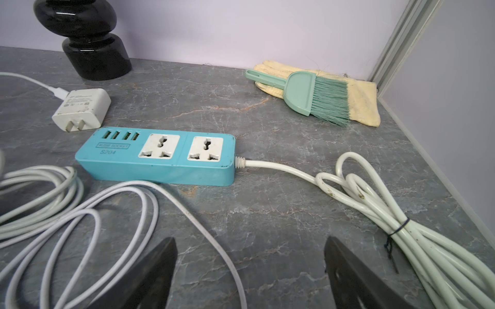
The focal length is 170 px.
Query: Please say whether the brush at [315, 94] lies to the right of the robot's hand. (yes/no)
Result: Yes
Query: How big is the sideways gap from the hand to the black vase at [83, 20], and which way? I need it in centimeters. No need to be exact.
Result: About 26 centimeters left, I think.
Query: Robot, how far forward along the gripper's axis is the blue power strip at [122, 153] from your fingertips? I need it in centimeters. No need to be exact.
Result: I'd say 10 centimeters.
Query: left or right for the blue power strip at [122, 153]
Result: Left, that's it.
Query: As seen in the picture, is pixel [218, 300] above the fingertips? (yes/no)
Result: No.
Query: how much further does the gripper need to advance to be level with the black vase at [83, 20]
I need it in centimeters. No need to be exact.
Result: Looks like 26 centimeters.
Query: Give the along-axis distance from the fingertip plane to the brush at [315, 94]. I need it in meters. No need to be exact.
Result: Roughly 0.25 meters ahead of the tips.
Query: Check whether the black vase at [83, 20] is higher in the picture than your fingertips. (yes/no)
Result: Yes.
